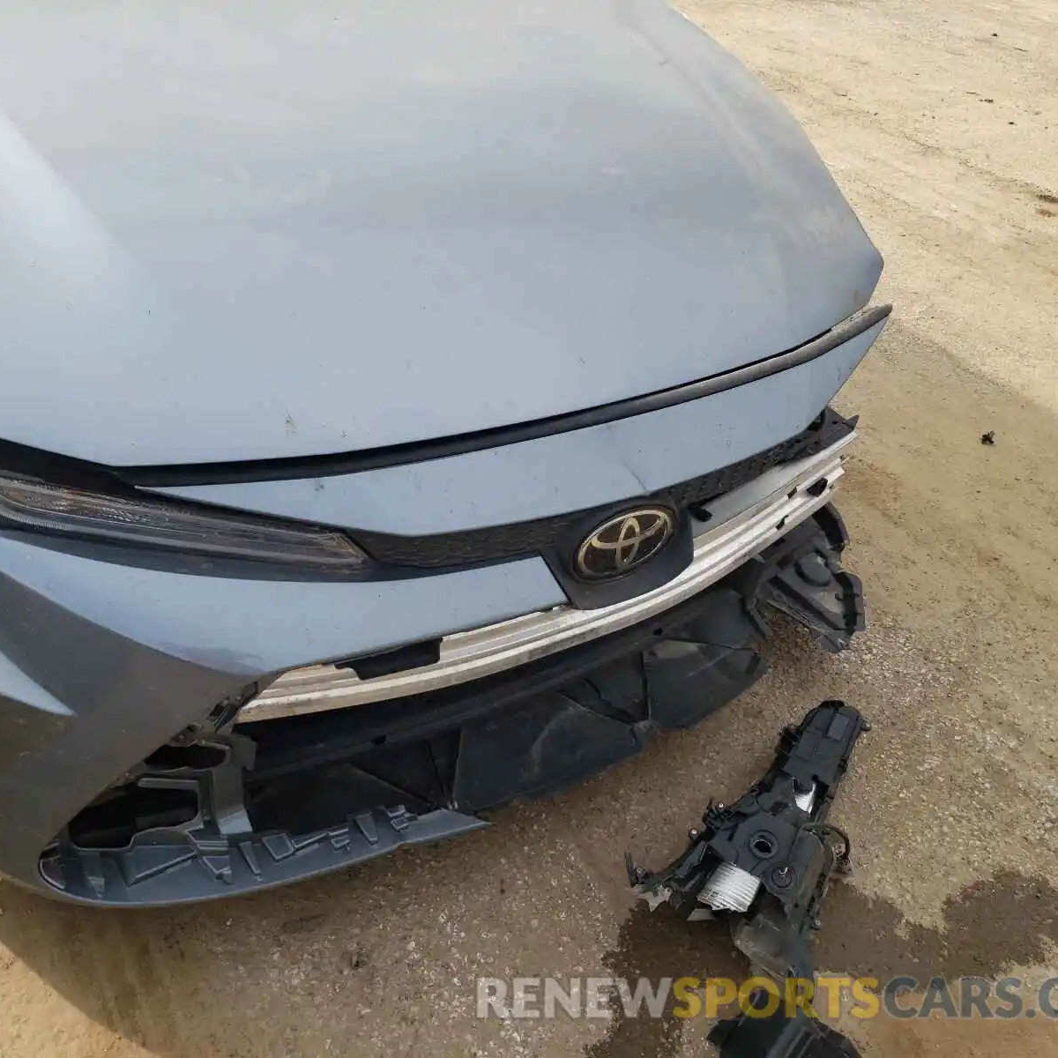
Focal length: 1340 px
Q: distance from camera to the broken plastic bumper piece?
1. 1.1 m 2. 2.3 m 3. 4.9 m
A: 2
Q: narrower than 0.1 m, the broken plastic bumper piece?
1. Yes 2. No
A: 2
